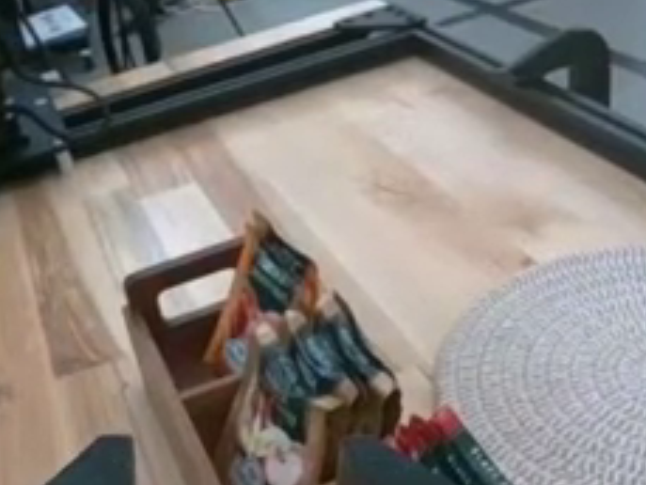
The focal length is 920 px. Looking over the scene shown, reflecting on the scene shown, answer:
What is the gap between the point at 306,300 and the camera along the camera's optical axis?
376 millimetres

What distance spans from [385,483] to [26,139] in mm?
677

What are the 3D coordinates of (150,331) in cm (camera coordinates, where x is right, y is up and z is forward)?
(-8.4, -4.3, 43.7)

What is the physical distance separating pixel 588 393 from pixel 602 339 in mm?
39

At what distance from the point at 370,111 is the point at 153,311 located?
0.331 m

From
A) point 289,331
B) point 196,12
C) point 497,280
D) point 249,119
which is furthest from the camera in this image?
point 196,12

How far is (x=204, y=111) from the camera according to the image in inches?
29.82

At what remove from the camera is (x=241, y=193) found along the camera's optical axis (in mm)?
633

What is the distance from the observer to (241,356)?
38.6 cm

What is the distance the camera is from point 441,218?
56.6cm

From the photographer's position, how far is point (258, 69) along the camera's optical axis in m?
0.806

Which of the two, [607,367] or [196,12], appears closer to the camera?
[607,367]

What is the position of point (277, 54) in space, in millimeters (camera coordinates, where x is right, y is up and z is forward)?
(-43, 162, 816)

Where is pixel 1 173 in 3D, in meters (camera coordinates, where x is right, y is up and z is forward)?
(-0.253, 0.055, 0.693)

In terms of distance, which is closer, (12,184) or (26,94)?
(12,184)

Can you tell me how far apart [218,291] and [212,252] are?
0.038 m

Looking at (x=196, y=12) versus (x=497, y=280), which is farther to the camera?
(x=196, y=12)

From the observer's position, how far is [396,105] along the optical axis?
72.1 centimetres

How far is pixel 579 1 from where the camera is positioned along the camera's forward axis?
3.520 metres

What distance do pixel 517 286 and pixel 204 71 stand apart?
413 mm

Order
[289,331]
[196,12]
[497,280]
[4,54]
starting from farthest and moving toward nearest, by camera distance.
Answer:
1. [196,12]
2. [4,54]
3. [497,280]
4. [289,331]

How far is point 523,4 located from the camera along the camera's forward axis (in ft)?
11.602

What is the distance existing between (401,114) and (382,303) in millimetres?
242
